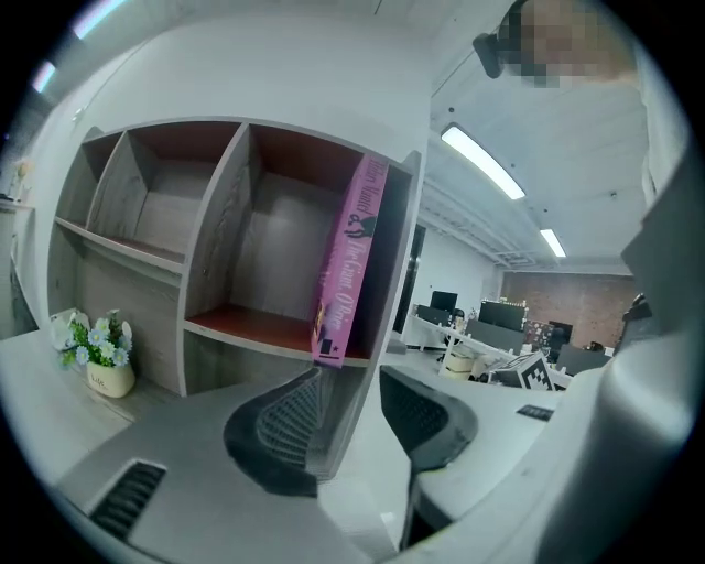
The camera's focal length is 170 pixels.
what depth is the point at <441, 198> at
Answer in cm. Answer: Close to 236.5 cm.
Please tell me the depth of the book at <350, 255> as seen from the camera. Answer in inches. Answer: Looks like 6.4 in.
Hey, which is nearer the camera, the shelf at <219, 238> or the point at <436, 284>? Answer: Closer: the shelf at <219, 238>
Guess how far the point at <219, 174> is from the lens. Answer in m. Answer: Its depth is about 0.150 m.
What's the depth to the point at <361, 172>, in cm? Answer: Somewhere near 16.3 cm.
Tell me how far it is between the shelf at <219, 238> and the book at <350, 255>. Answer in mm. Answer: Estimated: 197 mm.
